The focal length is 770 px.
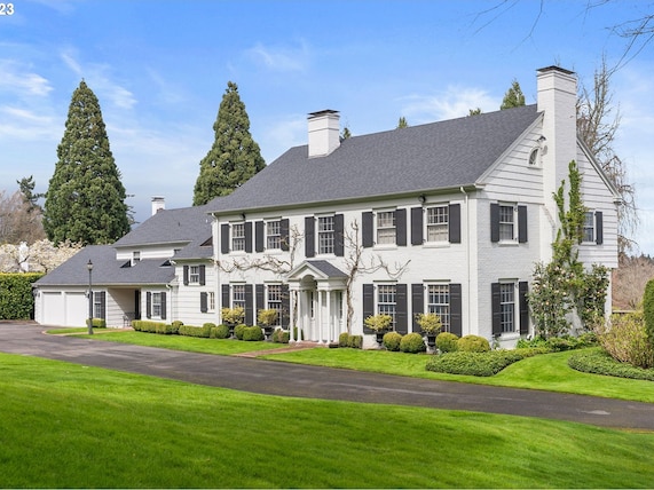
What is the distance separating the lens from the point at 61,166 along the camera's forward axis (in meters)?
62.9

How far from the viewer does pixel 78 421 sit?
998 centimetres

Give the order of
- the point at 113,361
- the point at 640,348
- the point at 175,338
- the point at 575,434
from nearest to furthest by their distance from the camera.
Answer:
the point at 575,434, the point at 640,348, the point at 113,361, the point at 175,338

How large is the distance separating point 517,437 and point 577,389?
9101 mm

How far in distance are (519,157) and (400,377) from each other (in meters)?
10.6

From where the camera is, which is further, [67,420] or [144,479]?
[67,420]

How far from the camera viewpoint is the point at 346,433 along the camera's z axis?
38.7ft

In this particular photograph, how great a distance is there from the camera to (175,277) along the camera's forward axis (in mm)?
42393

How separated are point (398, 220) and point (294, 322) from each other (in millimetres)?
7391

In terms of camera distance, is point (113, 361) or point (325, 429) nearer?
point (325, 429)

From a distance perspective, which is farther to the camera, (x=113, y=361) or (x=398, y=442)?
(x=113, y=361)

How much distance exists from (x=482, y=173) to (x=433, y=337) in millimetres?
6306

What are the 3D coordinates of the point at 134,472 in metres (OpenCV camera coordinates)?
(-2.06, 2.43, 8.29)

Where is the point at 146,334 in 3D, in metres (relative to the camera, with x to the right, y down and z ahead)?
(-9.56, 4.75, 40.90)

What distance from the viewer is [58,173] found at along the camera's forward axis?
6274cm

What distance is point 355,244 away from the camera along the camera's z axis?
3200 centimetres

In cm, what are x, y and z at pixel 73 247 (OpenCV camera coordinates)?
(-2014, 23, 6161)

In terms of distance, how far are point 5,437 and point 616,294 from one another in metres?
43.6

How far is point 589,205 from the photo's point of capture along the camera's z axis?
3310 centimetres

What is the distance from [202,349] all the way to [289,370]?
818cm

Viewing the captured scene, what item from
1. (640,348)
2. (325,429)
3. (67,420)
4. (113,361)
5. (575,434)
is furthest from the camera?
(113,361)

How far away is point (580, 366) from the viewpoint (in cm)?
2380

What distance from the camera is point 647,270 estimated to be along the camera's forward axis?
4864 cm
